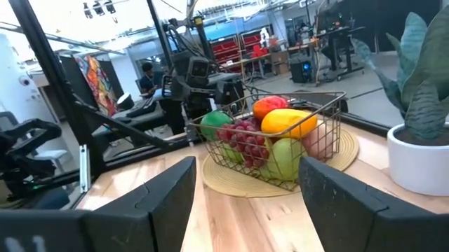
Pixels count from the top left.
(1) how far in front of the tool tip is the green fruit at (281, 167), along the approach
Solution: 278 mm
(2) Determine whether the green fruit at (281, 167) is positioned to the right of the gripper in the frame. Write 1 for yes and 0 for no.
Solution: 1
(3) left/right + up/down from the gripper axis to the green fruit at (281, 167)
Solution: 89 mm to the right and 163 mm down
